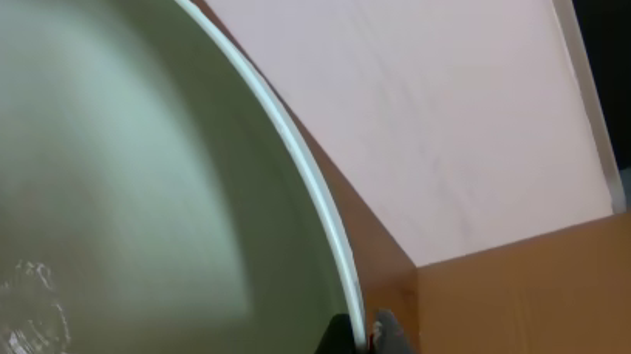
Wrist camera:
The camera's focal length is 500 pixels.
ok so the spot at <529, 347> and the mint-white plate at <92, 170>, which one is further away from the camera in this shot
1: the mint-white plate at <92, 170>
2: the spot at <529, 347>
2
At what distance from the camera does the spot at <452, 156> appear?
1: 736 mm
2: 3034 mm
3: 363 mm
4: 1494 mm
1
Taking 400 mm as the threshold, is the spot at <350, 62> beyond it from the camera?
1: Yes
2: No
1
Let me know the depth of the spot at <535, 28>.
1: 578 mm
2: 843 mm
1
